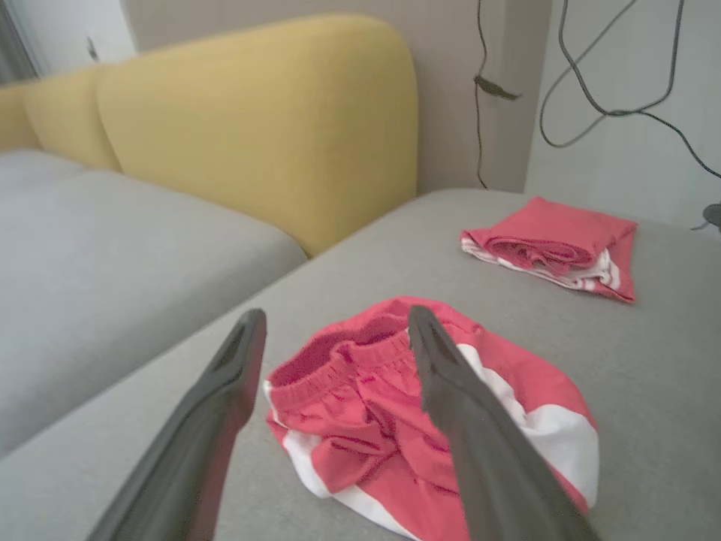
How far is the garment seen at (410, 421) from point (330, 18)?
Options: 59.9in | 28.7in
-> 28.7in
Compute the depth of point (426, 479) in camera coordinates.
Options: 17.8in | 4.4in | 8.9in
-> 8.9in
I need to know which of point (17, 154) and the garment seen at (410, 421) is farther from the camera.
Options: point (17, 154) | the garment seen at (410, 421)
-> point (17, 154)
